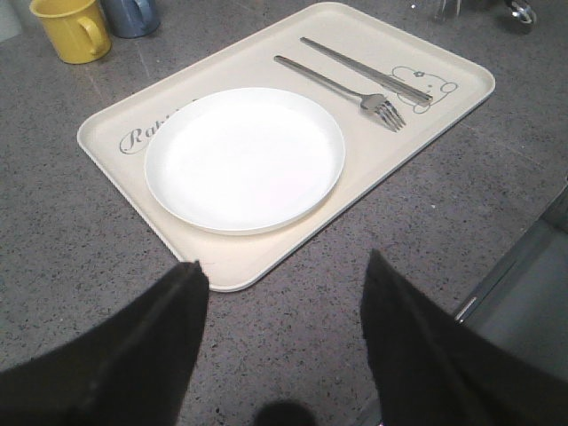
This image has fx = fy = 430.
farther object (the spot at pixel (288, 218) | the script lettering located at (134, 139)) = the script lettering located at (134, 139)
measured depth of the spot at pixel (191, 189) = 0.394 m
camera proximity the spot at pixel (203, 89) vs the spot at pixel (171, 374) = the spot at pixel (171, 374)
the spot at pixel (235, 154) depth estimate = 0.419 m
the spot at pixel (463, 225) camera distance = 0.358 m
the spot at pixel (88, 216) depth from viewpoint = 0.388 m
